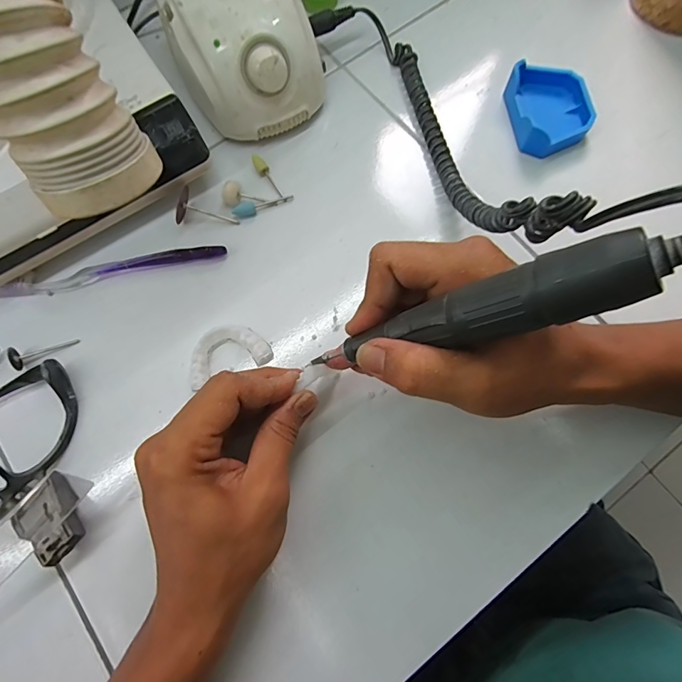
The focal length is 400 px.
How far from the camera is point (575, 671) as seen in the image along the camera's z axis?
0.305 metres

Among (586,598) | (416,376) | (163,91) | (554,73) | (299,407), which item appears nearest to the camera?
(416,376)

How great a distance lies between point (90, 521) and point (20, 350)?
13.9cm

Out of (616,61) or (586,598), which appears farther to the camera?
(586,598)

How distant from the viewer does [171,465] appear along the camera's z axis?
0.643ft

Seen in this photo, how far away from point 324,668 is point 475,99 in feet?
1.476

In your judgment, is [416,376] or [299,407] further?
[299,407]

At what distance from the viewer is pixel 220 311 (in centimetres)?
30.4

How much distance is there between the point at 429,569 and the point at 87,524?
23.0cm

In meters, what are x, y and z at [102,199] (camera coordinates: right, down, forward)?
(-0.116, -0.069, 0.194)

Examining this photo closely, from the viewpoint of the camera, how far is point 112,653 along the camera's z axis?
24.9 cm

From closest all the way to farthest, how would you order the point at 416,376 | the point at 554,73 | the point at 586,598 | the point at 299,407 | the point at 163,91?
1. the point at 416,376
2. the point at 299,407
3. the point at 163,91
4. the point at 554,73
5. the point at 586,598

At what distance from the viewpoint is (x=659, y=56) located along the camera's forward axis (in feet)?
1.194

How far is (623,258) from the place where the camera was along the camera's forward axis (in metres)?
0.132

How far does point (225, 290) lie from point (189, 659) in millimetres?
226

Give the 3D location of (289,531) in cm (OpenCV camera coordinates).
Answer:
(-3.4, 12.4, 26.0)

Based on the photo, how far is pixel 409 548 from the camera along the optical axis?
0.851ft

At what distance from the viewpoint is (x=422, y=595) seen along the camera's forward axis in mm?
252

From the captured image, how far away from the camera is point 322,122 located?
1.163ft

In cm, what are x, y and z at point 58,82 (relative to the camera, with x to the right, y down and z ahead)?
(-11.8, -10.8, 16.6)

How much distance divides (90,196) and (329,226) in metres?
0.174

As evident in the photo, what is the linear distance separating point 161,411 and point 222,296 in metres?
0.095

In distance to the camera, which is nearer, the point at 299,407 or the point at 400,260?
the point at 400,260
